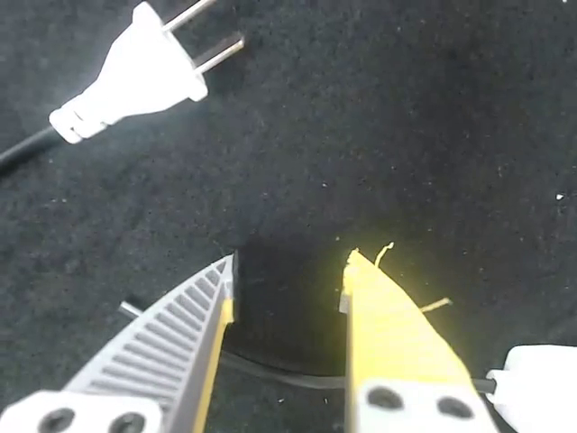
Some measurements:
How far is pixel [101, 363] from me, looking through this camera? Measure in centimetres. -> 8 centimetres
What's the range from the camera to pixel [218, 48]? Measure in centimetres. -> 11 centimetres
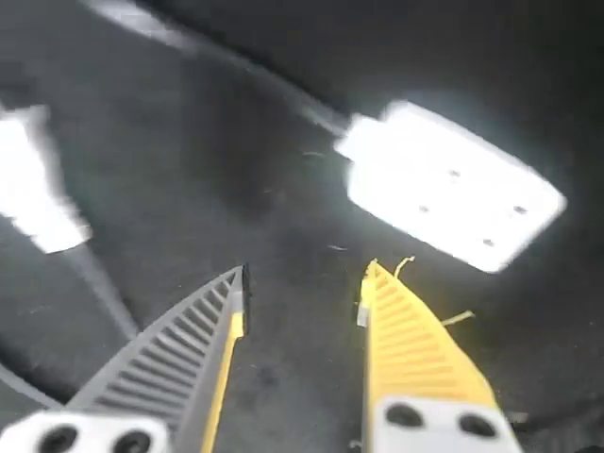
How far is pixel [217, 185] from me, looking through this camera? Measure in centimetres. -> 13 centimetres
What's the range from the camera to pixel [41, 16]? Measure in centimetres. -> 11 centimetres
